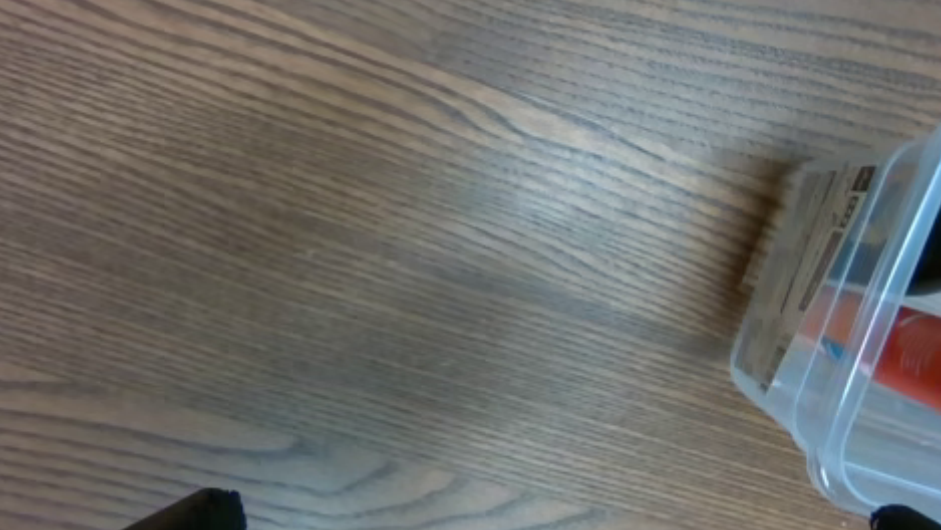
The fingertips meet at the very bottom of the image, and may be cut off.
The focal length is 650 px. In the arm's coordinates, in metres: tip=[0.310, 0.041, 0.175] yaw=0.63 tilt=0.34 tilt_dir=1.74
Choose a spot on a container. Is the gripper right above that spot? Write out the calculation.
Container: pixel (891, 454)
Going straight down, the gripper lands at: (479, 312)
Offset right in the picture ≈ 0.200 m
Offset up in the picture ≈ -0.073 m
Picture right, in the arm's axes = (cos(yaw), sin(yaw)) = (cos(0.63), sin(0.63)) = (0.808, 0.589)
Picture up, in the arm's axes = (-sin(yaw), cos(yaw)) = (-0.589, 0.808)
Move = offset right · picture right + offset up · picture up = 0.200 · (0.808, 0.589) + (-0.073) · (-0.589, 0.808) = (0.205, 0.059) m
New position = tip + move = (0.310, 0.041) + (0.205, 0.059) = (0.515, 0.100) m
Distance to move = √(0.205² + 0.059²) = 0.213 m
Lined up (within 0.02 m)? 0.213 ≥ 0.02, so no
